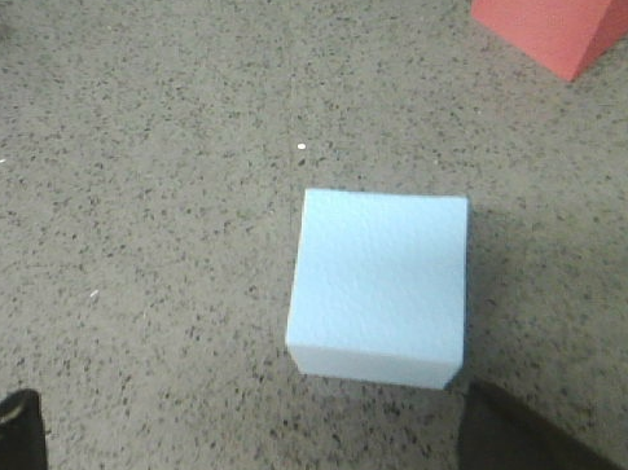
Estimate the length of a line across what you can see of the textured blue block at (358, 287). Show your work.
Actual span ≈ 5.8 cm
Edge pixels: (294, 284), (464, 293)
Span in the image = √((464 - 294)² + (293 - 284)²) = 170 px
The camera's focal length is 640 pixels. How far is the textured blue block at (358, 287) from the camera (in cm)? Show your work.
Depth = focal length · actual span / span in the image = 640 · 5.8 / 170 = 21.8 cm
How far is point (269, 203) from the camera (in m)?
0.307
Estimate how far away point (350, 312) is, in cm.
22.1
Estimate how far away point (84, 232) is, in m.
0.317
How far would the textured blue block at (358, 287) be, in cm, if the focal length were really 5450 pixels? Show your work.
Depth = focal length · actual span / span in the image = 5450 · 5.8 / 170 = 185.9 cm
